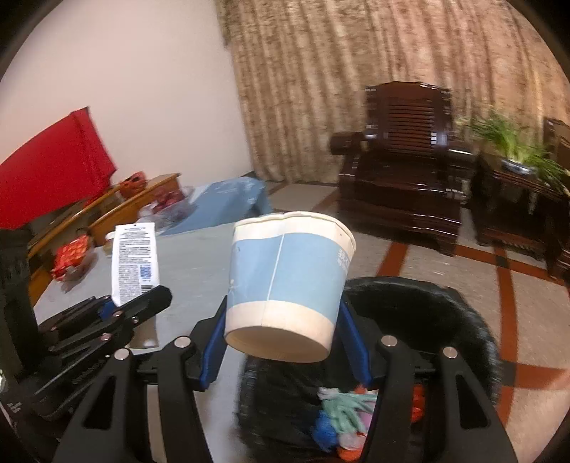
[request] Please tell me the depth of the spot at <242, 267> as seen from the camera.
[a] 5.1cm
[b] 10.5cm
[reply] b
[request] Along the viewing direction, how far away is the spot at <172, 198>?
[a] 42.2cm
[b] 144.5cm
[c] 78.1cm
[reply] c
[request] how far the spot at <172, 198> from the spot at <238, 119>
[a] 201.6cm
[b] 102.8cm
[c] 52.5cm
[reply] a
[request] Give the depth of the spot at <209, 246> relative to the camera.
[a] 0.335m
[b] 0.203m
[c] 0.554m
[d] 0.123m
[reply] c
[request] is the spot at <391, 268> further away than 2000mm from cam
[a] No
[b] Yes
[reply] a
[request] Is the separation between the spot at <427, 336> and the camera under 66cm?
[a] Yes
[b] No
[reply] a
